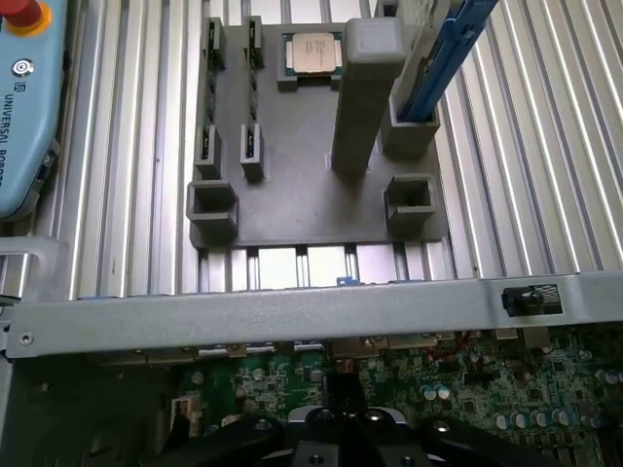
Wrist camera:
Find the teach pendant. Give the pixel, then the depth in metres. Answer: (24,107), 0.303 m
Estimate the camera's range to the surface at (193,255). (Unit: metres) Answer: Estimated at 0.308 m.
